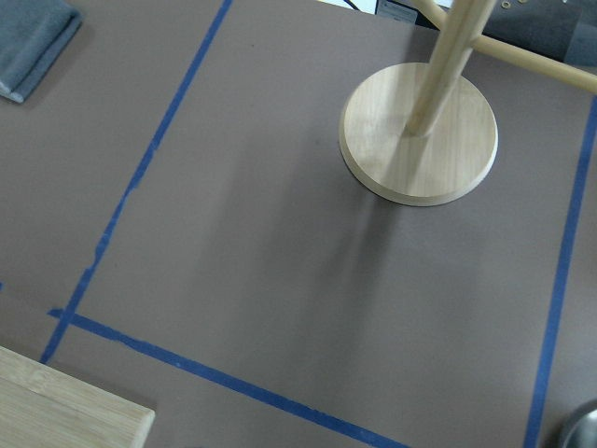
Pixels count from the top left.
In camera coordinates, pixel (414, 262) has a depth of thirty-nine centimetres.
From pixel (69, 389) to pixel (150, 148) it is twenty-three centimetres.
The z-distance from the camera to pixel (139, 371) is thirty-seven centimetres.
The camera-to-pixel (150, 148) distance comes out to forty-three centimetres.
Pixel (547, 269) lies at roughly thirty-eight centimetres from the camera.
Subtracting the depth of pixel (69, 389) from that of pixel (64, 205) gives six centimetres.
